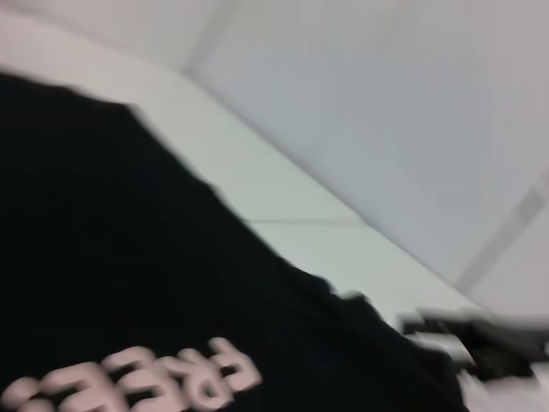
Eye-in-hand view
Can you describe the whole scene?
Black fabric with pale pinkish letters printed on it fills the lower left of the view. Behind it are white and light grey surfaces with straight edges running diagonally. A dark, out-of-focus object shows at the lower right.
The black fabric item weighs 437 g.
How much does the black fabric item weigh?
437 g
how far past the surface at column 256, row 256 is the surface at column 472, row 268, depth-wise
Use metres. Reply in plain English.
The distance from the camera to the surface at column 472, row 268 exceeds that to the surface at column 256, row 256 by 0.275 meters.
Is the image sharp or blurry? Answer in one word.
Blurry
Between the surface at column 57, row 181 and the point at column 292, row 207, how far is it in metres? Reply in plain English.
distance from the point at column 292, row 207 to the surface at column 57, row 181 is roughly 0.376 meters
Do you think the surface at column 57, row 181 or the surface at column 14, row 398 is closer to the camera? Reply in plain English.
In the depth comparison of the surface at column 57, row 181 and the surface at column 14, row 398, the closer one is the surface at column 14, row 398.
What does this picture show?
A blurry, tilted close-up of black fabric with pale lettering, in front of pale flat surfaces.
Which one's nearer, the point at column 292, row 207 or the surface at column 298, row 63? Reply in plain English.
Comparing how far the point at column 292, row 207 and the surface at column 298, row 63 are from the camera, the nearer is the point at column 292, row 207.
